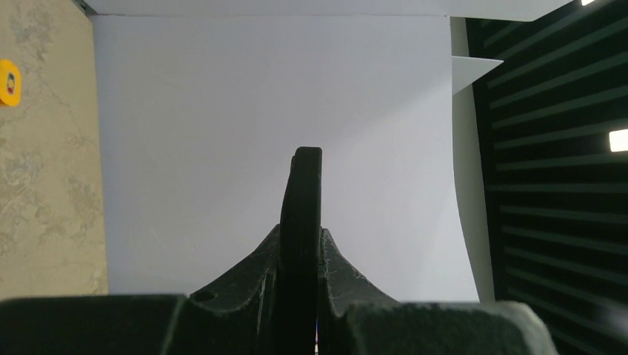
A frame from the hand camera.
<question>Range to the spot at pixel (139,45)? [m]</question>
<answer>roughly 0.769 m</answer>
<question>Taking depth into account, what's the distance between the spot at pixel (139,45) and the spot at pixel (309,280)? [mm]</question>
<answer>roughly 879 mm</answer>
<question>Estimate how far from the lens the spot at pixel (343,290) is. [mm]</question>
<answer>roughly 77 mm</answer>
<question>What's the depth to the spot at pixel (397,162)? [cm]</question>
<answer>roughly 88.1 cm</answer>
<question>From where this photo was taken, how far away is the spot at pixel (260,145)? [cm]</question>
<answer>roughly 80.2 cm</answer>
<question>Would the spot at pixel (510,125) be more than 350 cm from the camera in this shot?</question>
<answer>no</answer>
